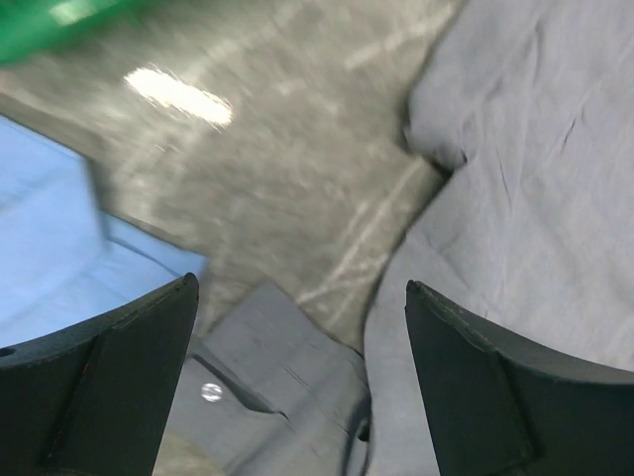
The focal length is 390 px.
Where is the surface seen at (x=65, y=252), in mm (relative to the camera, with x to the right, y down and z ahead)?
(-121, 6, 186)

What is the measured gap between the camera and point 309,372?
0.897ft

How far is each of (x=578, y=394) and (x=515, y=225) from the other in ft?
0.887

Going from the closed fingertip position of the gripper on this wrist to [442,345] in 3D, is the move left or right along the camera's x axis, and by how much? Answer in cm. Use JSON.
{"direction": "right", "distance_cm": 4.1}

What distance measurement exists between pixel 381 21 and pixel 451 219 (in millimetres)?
135

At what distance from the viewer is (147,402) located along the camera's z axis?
0.352 feet

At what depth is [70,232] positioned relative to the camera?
18.4cm

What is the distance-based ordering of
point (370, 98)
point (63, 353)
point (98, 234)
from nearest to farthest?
point (63, 353), point (98, 234), point (370, 98)

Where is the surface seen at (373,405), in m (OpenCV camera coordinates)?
(0.044, 0.123, 0.289)

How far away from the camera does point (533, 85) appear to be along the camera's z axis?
271 millimetres

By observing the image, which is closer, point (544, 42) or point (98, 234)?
point (98, 234)

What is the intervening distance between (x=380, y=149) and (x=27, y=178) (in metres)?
0.194

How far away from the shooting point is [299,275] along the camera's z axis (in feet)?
0.839

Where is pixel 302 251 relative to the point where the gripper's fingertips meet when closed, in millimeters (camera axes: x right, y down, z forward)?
(-2, -11, 103)

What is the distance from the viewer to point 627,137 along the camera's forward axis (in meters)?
0.307

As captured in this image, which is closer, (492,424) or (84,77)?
(492,424)

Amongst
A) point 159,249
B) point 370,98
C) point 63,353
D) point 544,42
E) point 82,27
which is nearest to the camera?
point 63,353

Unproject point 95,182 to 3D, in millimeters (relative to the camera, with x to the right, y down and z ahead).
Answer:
(-120, -31, 210)

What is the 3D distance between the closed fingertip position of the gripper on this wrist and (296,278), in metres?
0.107

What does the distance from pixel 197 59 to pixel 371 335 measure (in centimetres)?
20.7

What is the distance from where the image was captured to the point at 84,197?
0.181 m

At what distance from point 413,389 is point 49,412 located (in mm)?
270

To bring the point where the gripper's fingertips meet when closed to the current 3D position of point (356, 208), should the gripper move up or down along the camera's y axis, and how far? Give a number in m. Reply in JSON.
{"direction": "up", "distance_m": 0.039}

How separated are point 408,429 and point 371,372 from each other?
6.6cm

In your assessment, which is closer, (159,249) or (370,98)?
(159,249)

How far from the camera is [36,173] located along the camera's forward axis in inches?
7.00

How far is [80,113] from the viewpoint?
0.659 feet
